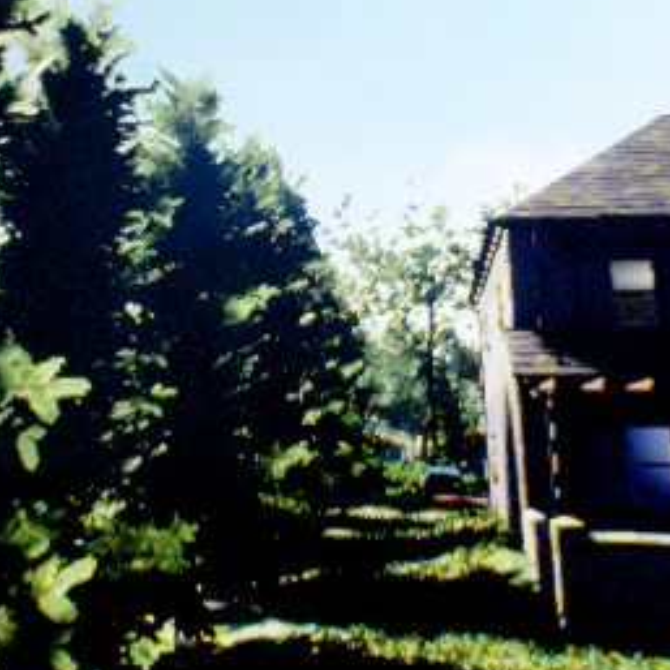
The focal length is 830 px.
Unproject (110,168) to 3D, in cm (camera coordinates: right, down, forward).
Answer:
(-285, -214, 1014)

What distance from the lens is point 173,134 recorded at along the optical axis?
54.4ft

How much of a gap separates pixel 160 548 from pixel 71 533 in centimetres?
142

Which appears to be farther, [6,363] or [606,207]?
[606,207]

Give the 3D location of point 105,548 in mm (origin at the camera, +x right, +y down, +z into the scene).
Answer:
(-2836, 2464, 10724)

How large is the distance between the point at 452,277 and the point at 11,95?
59837mm

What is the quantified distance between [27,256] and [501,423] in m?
15.6

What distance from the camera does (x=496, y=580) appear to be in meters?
17.3

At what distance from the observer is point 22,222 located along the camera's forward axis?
31.9 ft

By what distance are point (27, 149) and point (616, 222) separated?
1570cm

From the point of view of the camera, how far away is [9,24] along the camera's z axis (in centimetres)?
616

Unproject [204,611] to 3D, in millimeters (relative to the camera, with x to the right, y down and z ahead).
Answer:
(-2187, 4266, 14625)

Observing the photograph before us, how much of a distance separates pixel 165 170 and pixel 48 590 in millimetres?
11040

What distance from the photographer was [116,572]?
33.8 feet

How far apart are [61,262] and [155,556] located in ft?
12.5

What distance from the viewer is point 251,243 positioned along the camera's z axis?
2087 centimetres

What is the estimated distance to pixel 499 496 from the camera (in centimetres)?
2504

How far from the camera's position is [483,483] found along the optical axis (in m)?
64.4

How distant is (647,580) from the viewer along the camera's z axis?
13.4 metres
